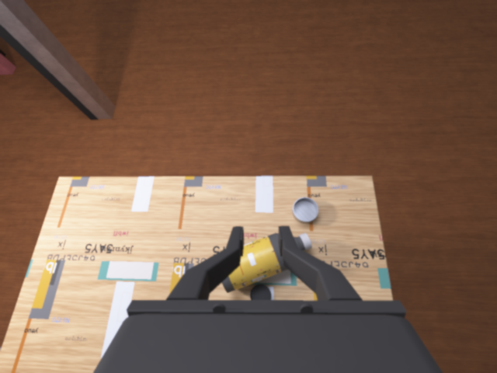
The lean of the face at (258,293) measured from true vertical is 90°.
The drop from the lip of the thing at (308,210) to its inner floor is 1.8 cm.
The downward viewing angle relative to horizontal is 68°.
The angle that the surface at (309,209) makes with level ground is 1°.
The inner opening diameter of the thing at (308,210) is 4.8 cm.
